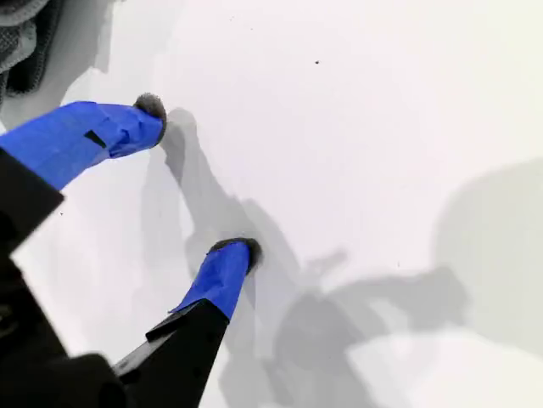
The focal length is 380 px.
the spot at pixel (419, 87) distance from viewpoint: 0.103 m
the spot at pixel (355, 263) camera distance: 0.121 m
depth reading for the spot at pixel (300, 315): 0.136 m
